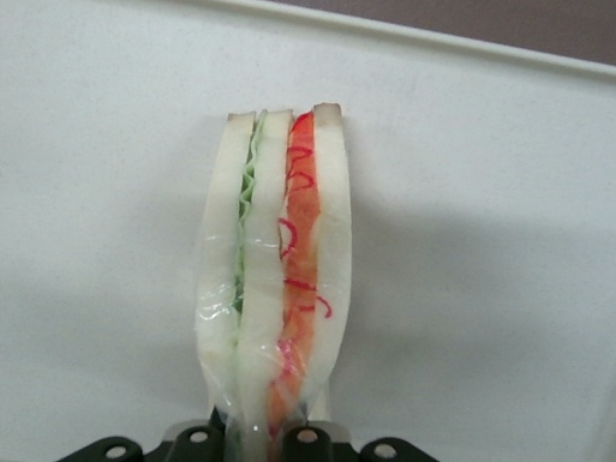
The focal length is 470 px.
Query: Length of the straight line joining the point at [186, 387] and the tray at [60, 196]? (Unit: cm) Number only.
Result: 11.2
Query: Nearer to camera: the point at [228, 159], or the point at [253, 65]?
Result: point at [228, 159]
Query: Estimate how far from the lens the tray at [60, 196] is. (Unit: cm) Number only.
Result: 21.5
Query: Does the point at [186, 387] appear deeper in the image than the point at [497, 133]? Yes or no?
Result: Yes
Query: Order the point at [203, 459] and the point at [468, 156] by distance to the camera: which is closest?
Result: point at [203, 459]
